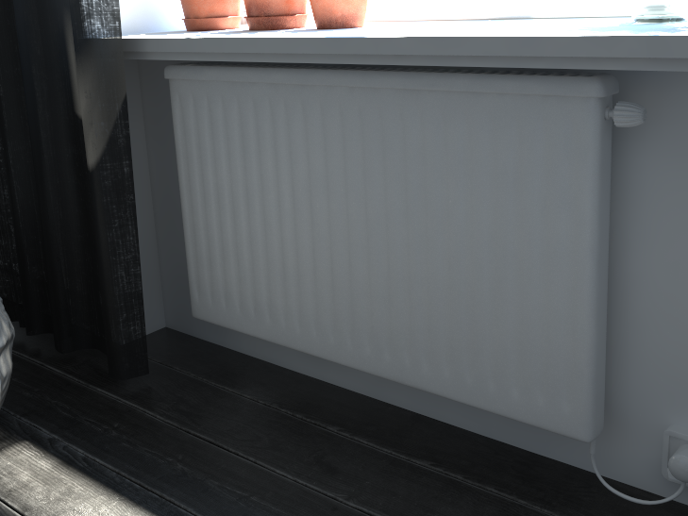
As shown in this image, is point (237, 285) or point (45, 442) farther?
point (237, 285)

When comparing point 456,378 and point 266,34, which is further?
point 266,34

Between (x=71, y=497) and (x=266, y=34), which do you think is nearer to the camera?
(x=71, y=497)

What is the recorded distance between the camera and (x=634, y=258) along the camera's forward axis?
4.37ft

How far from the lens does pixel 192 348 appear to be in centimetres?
209

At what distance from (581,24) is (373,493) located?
0.89 metres

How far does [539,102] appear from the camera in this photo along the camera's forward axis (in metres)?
1.26

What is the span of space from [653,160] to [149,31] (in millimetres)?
1289

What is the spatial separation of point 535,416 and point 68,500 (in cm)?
83

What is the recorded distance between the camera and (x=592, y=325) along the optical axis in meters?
1.32

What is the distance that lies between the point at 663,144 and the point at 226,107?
0.88m

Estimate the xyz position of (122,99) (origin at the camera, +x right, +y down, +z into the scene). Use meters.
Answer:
(-0.47, -0.33, 1.73)

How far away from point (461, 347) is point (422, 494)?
259 mm

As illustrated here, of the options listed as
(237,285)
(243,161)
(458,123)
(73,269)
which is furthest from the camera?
(73,269)

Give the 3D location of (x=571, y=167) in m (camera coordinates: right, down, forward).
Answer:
(0.35, -0.14, 1.26)

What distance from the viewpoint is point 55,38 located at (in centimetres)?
180

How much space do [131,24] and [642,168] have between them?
128 cm

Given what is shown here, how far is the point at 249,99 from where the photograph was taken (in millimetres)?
1665

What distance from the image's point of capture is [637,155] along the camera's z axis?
1.28 m

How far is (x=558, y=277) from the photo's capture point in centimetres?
133

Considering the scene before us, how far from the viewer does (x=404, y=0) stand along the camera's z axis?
1895 mm

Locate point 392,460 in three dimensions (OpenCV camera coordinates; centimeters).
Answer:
(9, 37, 157)

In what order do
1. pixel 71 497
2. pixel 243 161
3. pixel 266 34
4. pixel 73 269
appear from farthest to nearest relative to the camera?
1. pixel 73 269
2. pixel 243 161
3. pixel 266 34
4. pixel 71 497
